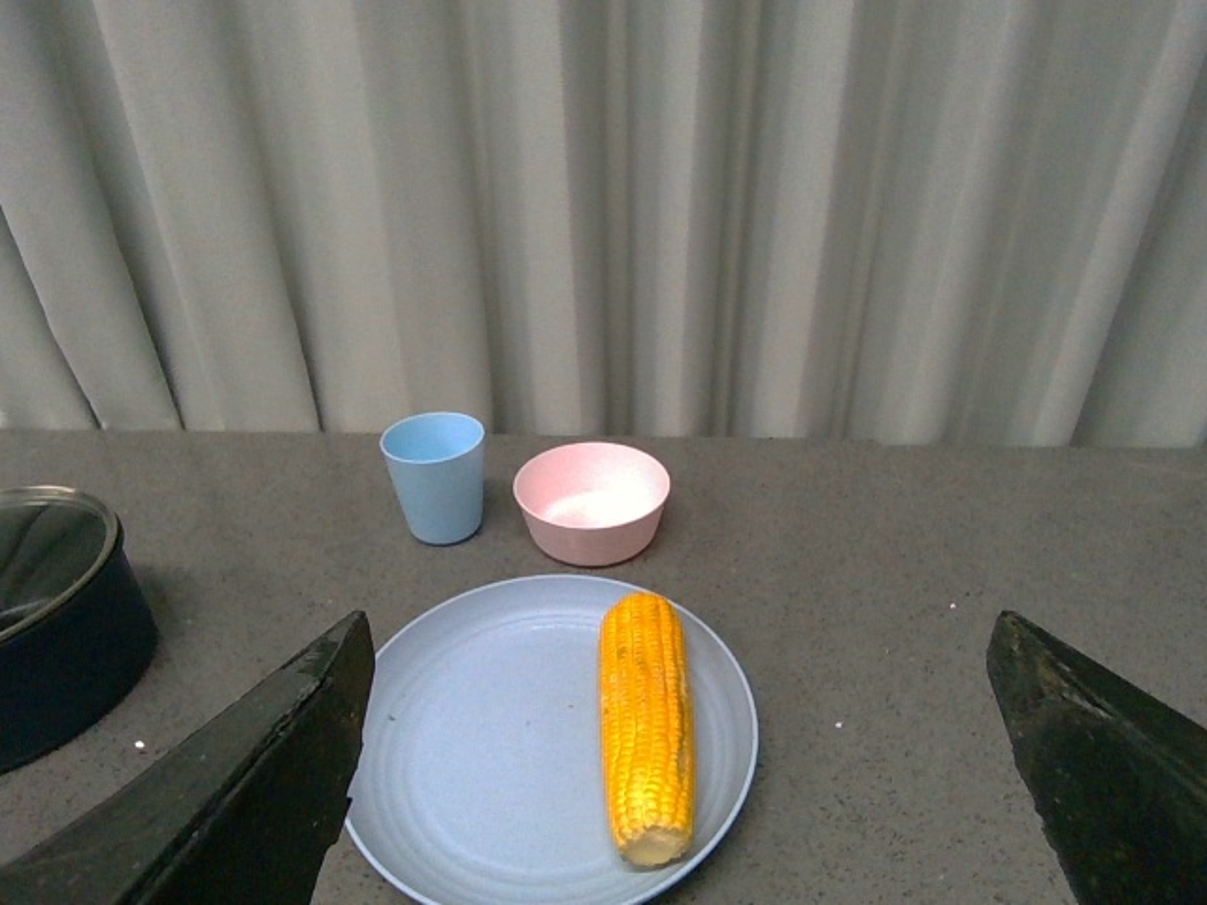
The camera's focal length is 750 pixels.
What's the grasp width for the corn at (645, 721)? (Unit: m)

0.048 metres

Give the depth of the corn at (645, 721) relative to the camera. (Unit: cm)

37.3 centimetres

